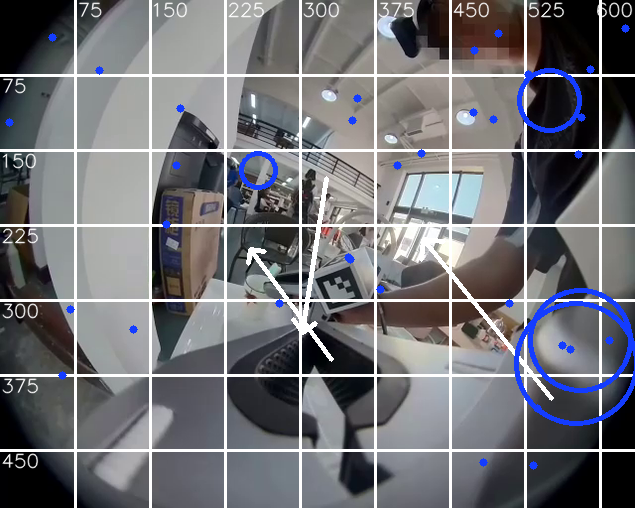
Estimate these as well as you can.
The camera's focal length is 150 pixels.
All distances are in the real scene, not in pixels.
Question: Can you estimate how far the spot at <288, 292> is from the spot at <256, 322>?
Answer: Around 14.7 cm

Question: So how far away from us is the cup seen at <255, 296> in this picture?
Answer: Around 30.4 cm

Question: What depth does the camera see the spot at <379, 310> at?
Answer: Around 21.8 cm

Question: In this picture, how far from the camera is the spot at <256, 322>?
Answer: Around 31.1 cm

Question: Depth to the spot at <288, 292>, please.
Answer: Around 24.4 cm

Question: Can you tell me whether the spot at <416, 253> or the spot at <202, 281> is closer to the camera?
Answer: The spot at <202, 281>

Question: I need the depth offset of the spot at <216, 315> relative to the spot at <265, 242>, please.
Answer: Around -106.7 cm

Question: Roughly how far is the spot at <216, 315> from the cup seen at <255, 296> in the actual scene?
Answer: Around 9.7 cm

